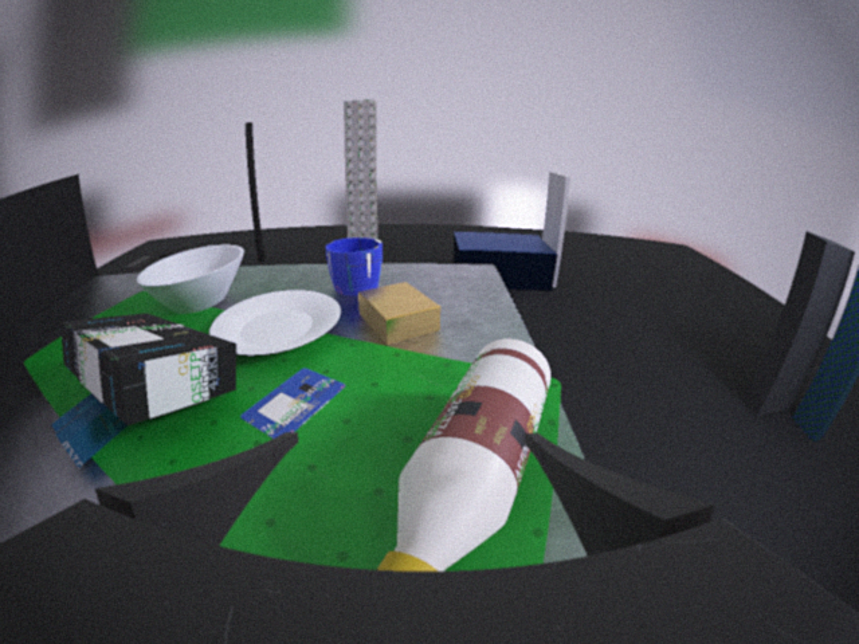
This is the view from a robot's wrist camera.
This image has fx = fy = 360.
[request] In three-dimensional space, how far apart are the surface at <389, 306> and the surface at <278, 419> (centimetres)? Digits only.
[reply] 17.8
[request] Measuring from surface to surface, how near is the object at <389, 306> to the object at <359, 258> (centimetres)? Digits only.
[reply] 5.1
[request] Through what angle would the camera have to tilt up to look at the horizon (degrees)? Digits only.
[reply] 28
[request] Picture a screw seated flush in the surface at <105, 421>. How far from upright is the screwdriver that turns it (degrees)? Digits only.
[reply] 89
